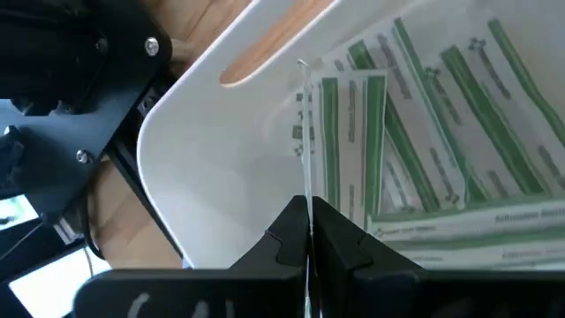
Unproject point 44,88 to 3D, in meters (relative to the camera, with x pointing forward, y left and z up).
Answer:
(0.169, 0.144, 0.044)

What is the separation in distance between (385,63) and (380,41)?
0.033ft

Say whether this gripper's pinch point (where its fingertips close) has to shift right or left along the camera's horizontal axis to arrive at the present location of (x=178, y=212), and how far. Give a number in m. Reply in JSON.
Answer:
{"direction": "left", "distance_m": 0.054}

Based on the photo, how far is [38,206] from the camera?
0.258m

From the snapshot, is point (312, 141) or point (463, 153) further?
point (312, 141)

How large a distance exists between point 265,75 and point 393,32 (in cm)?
6.7

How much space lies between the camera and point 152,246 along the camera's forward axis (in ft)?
0.791

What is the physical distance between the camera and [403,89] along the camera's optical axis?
139 mm

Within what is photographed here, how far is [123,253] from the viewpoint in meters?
0.261

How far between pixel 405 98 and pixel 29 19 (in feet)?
0.634

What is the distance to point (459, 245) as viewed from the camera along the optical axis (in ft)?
0.466

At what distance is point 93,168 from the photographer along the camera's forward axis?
8.63 inches

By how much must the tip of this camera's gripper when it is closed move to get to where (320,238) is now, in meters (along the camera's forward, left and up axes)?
(-0.029, 0.000, -0.003)

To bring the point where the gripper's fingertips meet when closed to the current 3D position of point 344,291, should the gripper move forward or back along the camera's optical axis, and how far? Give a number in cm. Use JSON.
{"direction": "back", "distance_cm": 4.6}

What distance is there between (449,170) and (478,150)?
1.5 centimetres

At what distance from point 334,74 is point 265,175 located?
70 mm

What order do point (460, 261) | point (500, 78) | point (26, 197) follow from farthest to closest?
point (26, 197)
point (460, 261)
point (500, 78)

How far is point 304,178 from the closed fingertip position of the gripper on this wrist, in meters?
0.059

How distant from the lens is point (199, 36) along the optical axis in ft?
0.580

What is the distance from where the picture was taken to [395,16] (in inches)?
5.17

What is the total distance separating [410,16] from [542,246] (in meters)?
0.121

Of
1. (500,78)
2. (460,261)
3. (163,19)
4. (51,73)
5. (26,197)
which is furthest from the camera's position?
(26,197)

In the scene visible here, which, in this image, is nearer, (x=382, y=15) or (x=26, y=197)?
(x=382, y=15)

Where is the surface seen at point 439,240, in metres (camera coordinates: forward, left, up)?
(0.145, -0.079, -0.040)

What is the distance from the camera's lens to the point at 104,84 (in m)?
0.185

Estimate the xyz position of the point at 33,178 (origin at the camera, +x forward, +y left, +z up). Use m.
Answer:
(0.246, 0.218, -0.015)
